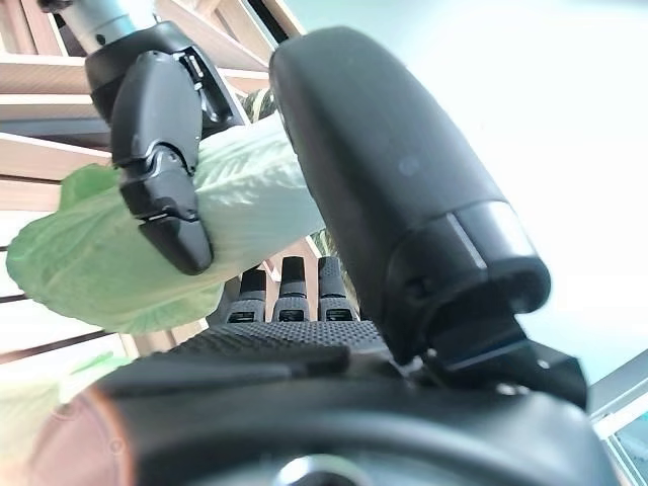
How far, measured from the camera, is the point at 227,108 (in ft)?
0.72

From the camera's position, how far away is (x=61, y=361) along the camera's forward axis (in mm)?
373

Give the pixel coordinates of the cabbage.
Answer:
(244, 187)

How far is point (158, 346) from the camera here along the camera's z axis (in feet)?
1.41

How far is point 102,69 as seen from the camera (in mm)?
197

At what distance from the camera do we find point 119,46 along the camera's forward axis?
0.19 meters

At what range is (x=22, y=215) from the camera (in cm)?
43.6

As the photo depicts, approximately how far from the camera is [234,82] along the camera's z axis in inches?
21.79
